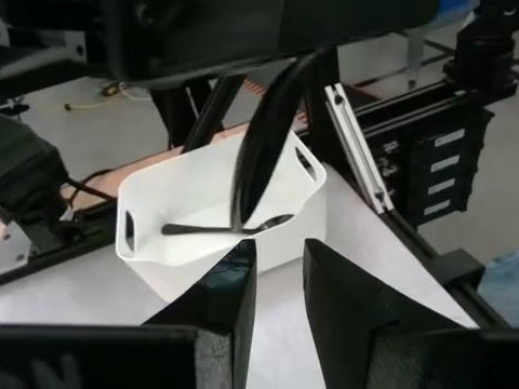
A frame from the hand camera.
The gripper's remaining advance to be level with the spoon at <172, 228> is 11.2 inches.
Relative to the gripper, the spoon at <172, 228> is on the left.
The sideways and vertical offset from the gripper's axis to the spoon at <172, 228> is 4.0 inches left and 4.8 inches down.
